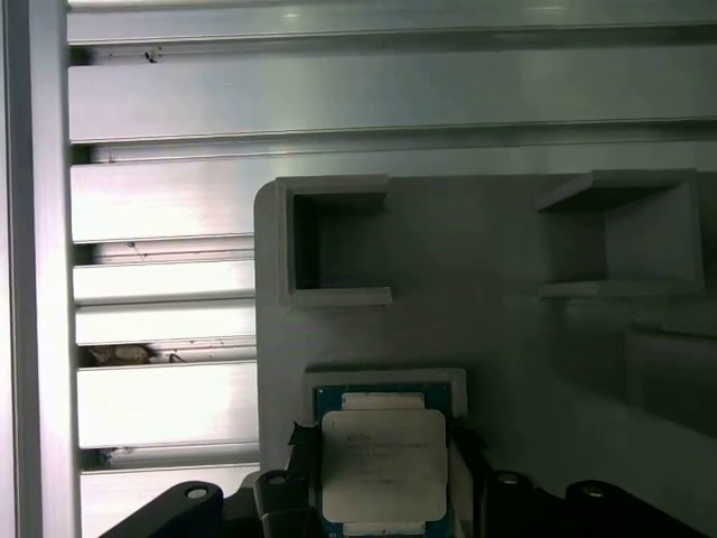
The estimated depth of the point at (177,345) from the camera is 175 mm.
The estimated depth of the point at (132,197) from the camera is 173 mm.
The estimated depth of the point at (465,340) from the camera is 168 mm.
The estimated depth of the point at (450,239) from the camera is 169 mm.
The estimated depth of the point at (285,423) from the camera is 164 mm.
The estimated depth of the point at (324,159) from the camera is 176 mm.
